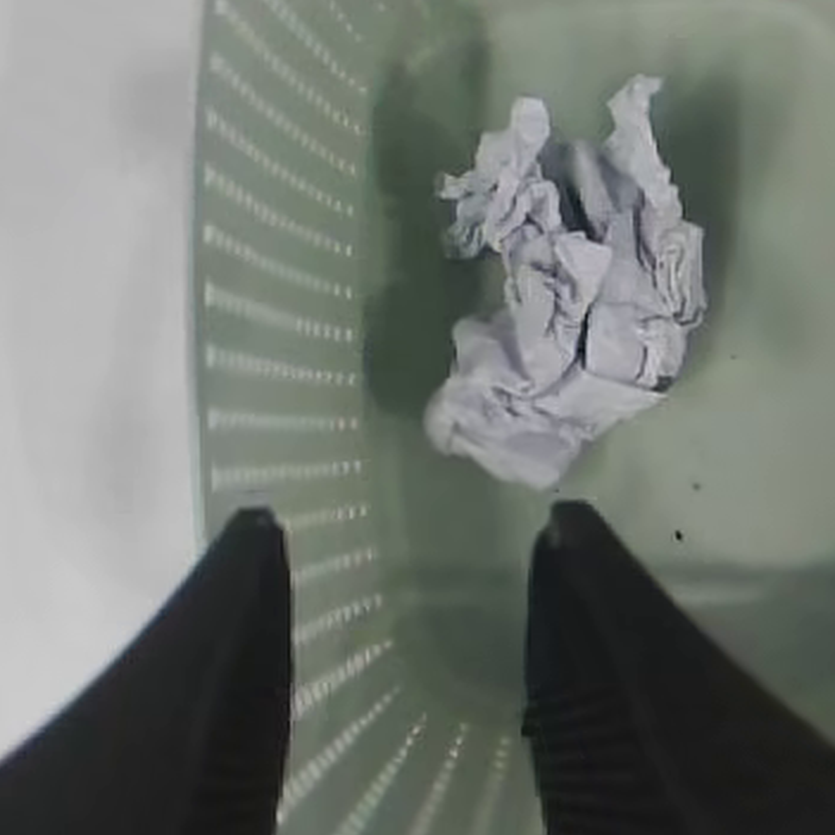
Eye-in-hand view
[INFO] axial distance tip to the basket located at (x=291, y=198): 14.2 centimetres.
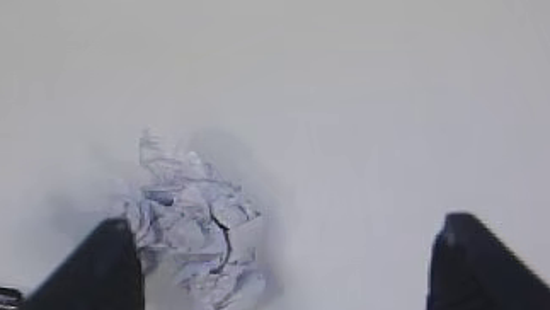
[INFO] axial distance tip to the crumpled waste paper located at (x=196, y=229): 20.3 centimetres.
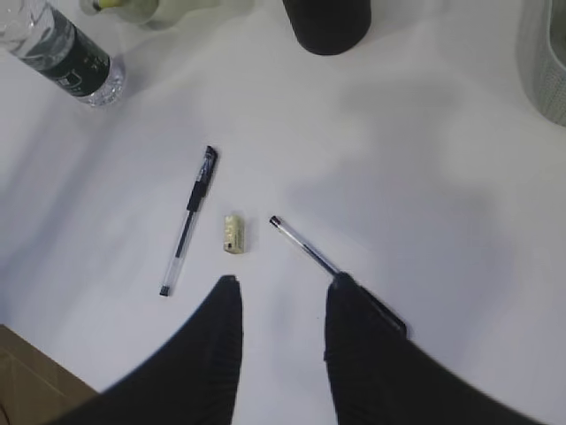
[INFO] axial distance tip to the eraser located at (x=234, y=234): 24.2 centimetres.
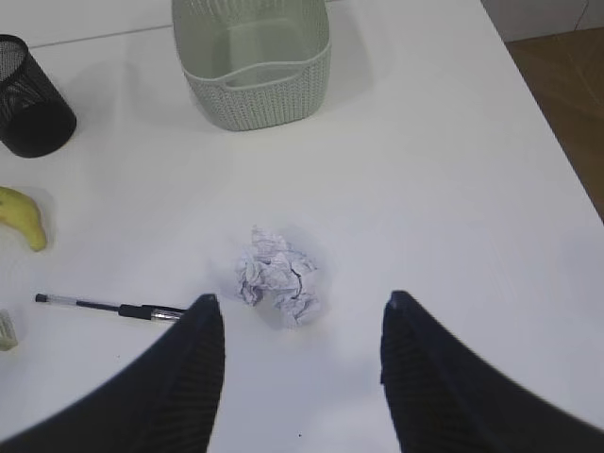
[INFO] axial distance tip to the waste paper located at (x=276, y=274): 22.2 centimetres.
